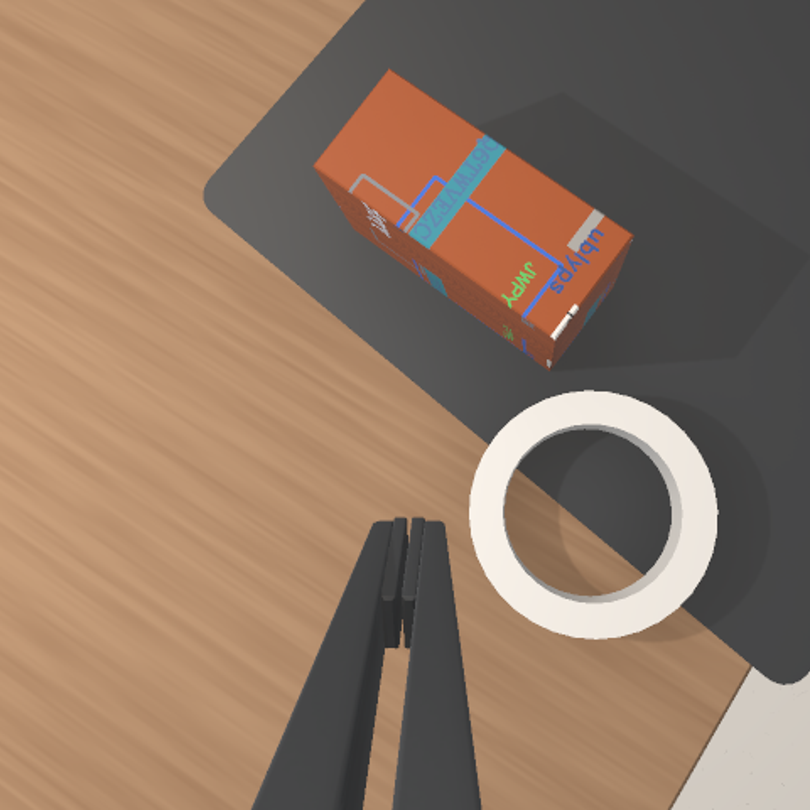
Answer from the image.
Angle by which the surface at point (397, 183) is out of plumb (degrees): 90°
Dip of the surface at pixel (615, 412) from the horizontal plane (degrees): 0°
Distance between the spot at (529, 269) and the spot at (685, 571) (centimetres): 14.2 cm
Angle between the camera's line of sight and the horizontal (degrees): 78°
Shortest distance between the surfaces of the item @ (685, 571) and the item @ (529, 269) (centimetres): 1.5 cm
